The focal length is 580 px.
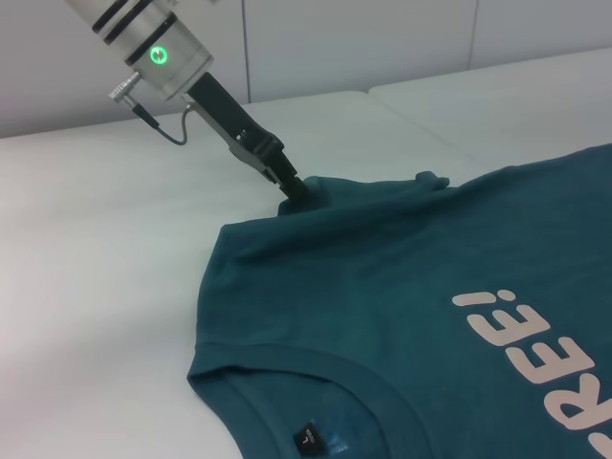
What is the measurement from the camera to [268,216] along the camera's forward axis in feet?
1.887

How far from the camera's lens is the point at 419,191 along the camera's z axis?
23.68 inches

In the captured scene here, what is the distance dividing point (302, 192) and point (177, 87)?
173 millimetres

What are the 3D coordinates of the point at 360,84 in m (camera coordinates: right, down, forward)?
(0.081, -0.243, 0.952)

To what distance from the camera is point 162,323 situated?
43.8cm

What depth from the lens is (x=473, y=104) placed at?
33.44 inches

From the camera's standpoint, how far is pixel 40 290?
1.554 ft

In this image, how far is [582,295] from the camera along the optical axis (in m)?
0.463

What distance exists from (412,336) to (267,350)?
0.106 metres

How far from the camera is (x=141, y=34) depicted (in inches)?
17.34

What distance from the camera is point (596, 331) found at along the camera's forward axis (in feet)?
1.400

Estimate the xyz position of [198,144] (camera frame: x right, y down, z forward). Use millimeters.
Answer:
(-142, -110, 728)

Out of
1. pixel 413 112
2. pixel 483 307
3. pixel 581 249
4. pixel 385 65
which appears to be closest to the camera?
pixel 483 307

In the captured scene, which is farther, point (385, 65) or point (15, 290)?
point (385, 65)

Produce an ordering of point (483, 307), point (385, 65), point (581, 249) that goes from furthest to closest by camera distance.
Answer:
1. point (385, 65)
2. point (581, 249)
3. point (483, 307)

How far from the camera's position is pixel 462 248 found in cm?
52.1

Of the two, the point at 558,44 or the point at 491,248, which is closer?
the point at 491,248

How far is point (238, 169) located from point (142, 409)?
0.351 meters

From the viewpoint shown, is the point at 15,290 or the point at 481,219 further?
the point at 481,219

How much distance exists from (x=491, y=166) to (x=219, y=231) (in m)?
0.327

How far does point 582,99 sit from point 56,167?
0.726 metres

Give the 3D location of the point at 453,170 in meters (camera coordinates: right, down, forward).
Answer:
(0.161, -0.070, 0.661)

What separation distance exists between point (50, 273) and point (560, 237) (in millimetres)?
452
